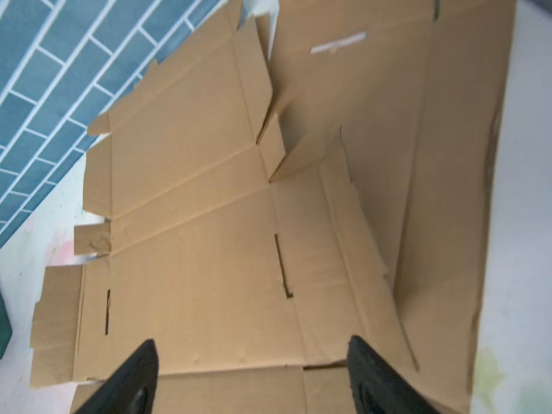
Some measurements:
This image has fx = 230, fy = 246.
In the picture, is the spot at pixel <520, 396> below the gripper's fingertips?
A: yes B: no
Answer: A
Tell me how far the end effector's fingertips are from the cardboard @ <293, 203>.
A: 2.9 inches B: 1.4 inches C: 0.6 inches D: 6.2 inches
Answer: D
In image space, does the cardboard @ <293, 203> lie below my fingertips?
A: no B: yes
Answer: A
